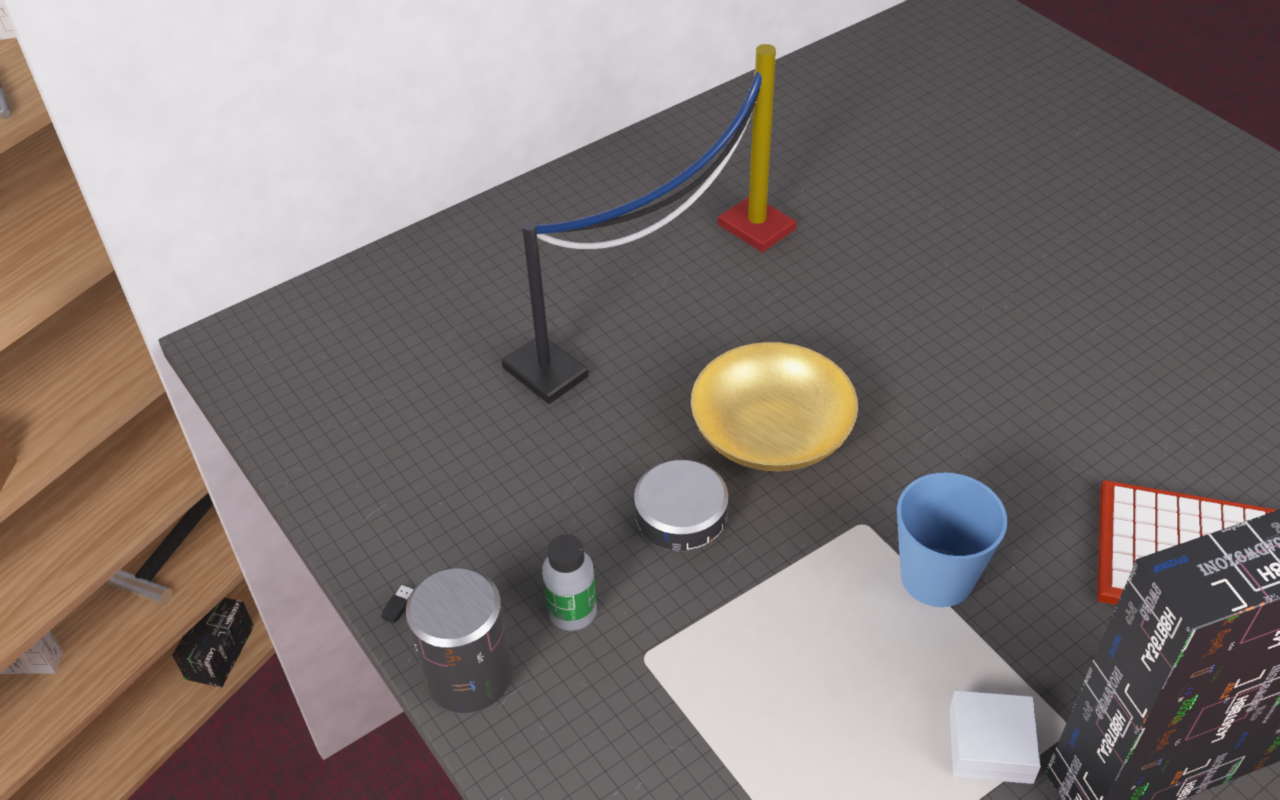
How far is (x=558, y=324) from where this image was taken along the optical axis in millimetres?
1412

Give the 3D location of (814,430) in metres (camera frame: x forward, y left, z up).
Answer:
(1.298, -0.169, -0.030)

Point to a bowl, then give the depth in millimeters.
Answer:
(774, 406), 1321 millimeters

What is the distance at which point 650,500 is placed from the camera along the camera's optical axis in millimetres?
1207

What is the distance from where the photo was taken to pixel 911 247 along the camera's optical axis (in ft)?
4.855

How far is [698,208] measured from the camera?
5.031ft

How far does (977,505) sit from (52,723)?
1.387 metres

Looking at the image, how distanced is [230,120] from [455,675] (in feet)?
1.982

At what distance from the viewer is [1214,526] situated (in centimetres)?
119.4

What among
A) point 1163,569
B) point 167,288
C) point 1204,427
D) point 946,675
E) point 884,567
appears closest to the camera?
point 1163,569

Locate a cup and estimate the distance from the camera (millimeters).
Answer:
(947,529), 1184 millimeters

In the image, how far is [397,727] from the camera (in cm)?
212.6

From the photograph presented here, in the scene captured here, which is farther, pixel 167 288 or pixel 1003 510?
pixel 167 288

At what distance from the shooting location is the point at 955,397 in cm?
132.9

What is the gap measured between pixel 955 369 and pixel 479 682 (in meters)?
0.587

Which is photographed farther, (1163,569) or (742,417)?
(742,417)

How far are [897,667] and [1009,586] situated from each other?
0.135 metres

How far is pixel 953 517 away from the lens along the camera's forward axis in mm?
1174

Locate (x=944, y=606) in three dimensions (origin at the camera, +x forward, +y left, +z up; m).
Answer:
(1.163, -0.264, -0.179)
